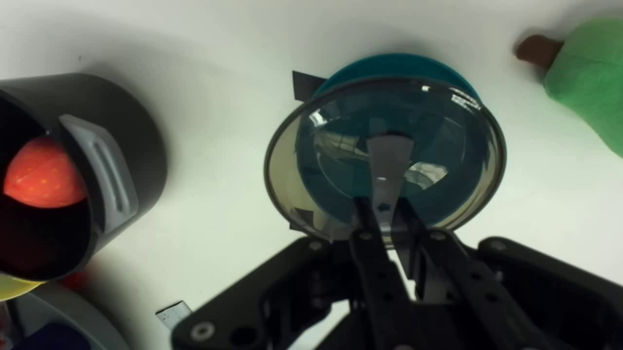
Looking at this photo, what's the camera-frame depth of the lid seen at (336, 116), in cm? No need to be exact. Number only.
17
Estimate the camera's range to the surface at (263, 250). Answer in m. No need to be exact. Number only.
0.30
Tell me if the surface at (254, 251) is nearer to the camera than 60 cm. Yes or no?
yes
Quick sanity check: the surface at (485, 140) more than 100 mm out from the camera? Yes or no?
yes
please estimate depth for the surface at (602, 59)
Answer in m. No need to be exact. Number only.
0.17
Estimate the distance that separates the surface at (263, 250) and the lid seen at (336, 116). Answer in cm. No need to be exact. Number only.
16
